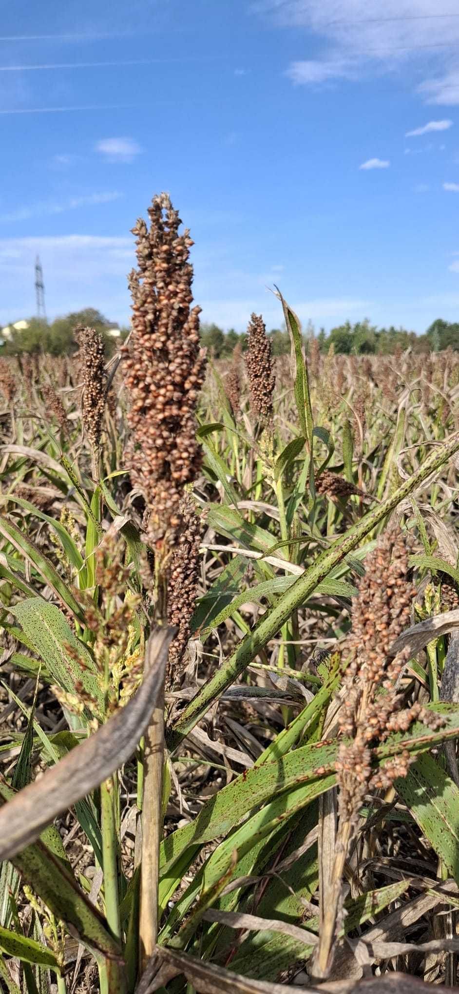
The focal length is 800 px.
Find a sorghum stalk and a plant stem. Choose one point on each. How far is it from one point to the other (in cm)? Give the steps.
Sorghum stalk: at (160, 462), depth ≈ 50.2 cm
Plant stem: at (151, 830), depth ≈ 54.4 cm
Difference in the image plane ≈ 24.8 cm
Depth difference = 54.4 − 50.2 = 4.2 cm
Distance = √(difference in the image plane² + depth difference²) = √(24.8² + 4.2²) = 25.2 cm
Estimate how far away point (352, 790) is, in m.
0.520
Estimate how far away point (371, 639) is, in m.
0.524
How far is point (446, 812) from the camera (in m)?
0.645
